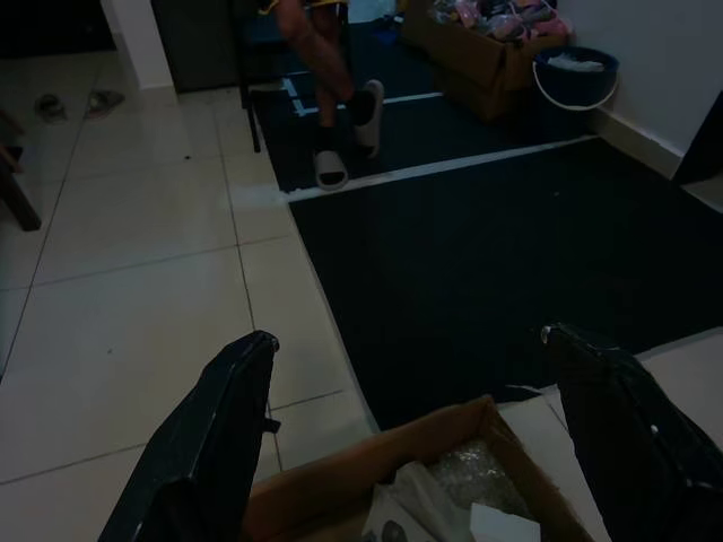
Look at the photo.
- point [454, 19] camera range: 71.3 inches
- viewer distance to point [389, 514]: 31.0 inches
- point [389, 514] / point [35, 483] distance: 25.2 inches
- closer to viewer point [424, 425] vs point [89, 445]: Point [424, 425]
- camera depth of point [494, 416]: 30.3 inches
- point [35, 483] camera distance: 33.3 inches
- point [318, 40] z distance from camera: 50.8 inches
